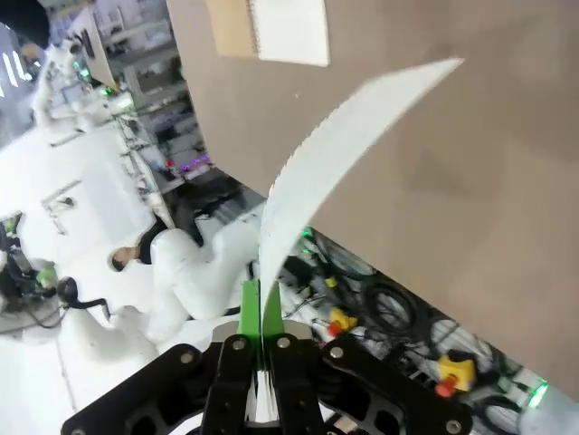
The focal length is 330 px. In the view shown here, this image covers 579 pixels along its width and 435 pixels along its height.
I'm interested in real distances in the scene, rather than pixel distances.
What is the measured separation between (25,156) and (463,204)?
3.176 m

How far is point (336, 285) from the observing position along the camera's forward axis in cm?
84.8

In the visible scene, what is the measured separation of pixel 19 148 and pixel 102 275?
1.424 m

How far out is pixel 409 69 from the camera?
0.907ft

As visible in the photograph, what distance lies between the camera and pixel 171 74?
2120 millimetres

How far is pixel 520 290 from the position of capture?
290mm

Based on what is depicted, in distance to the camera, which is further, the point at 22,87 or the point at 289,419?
the point at 22,87

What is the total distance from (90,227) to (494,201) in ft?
9.271

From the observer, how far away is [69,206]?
225.4 cm

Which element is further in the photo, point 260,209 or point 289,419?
point 260,209

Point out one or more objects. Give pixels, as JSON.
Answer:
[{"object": "paper", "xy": [344, 145]}]

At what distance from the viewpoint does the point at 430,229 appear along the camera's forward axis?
14.41 inches

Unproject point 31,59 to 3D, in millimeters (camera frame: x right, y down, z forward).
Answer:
(-3665, -2333, 3126)

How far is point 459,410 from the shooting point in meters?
0.071

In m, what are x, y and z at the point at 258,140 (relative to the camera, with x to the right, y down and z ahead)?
(-0.059, -0.153, 0.584)

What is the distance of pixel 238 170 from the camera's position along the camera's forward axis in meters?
0.727

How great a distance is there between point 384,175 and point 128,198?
2230 mm
